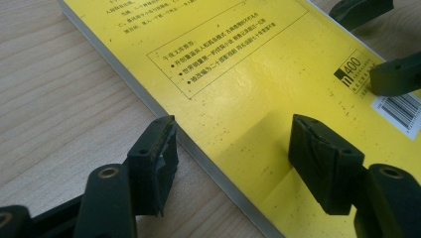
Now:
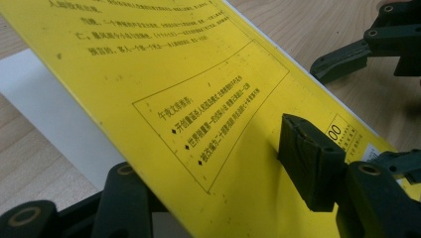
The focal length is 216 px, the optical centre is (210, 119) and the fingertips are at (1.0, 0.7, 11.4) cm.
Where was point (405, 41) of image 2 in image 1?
out of view
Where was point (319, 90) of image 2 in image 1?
[338, 29]
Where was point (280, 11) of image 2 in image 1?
out of view
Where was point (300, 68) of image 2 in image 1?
[318, 10]
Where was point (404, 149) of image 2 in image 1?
out of view
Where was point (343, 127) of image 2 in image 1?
[362, 60]
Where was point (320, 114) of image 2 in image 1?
[338, 47]
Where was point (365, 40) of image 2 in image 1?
out of view
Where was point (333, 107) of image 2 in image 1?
[352, 44]
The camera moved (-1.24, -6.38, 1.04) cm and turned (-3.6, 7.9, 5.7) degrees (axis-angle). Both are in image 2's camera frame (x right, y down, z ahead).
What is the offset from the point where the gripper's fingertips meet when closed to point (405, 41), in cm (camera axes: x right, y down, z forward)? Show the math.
In image 1: out of view, so can't triangulate
Depth by eye: about 14.1 cm
Right of the camera = (x - centre x) * depth / focal length = (405 - 210) * 14.1 / 216 = 12.7 cm
Down from the camera = (y - centre y) * depth / focal length = (41 - 119) * 14.1 / 216 = -5.1 cm
Offset = (right, down, depth) - fingertips = (12.7, -5.1, 14.1) - (1.0, 0.7, 11.4) = (11.7, -5.8, 2.7) cm
If I closed now, would that point be between the fingertips? no
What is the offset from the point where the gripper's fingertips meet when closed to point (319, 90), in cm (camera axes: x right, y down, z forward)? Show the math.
In image 1: (338, 29)
Lens distortion: small
With the camera's turn undone = (338, 29) rotated by (3.6, -7.9, -5.7) degrees = (294, 9)
Disparity in y = 9 - 90 = -81 px
Pixels from centre = 9 - 119 = -110 px
Depth = (focal length * move down - pixels from centre * move ahead) / disparity = (216 * (-6.38) - (-110) * 1.04) / (-81) = (-1378.08 - (-114.4)) / (-81) = -1263.68 / (-81) = 15.6 cm
Right of the camera = (x - centre x) * depth / focal length = (319 - 210) * 15.6 / 216 = 7.9 cm
Down from the camera = (y - centre y) * depth / focal length = (90 - 119) * 15.6 / 216 = -2.1 cm
Offset = (right, down, depth) - fingertips = (7.9, -2.1, 15.6) - (1.0, 0.7, 11.4) = (6.9, -2.8, 4.2) cm
If I closed now, would that point be between the fingertips? no
